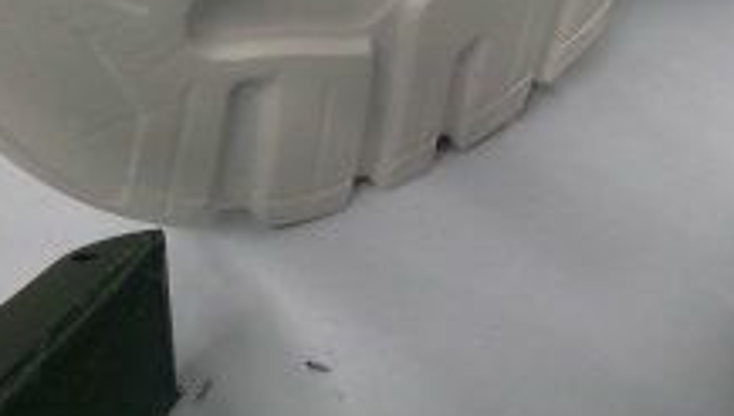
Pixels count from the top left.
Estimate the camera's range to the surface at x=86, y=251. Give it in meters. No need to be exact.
0.08 m.
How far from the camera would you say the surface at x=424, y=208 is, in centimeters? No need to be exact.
I'd estimate 12 cm.
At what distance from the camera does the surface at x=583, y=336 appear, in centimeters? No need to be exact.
11 cm.
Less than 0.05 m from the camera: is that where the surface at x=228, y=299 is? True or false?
False
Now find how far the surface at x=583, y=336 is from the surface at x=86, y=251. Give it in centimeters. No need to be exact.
It's about 7 cm.
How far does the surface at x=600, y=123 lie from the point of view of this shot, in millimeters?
Its depth is about 121 mm.
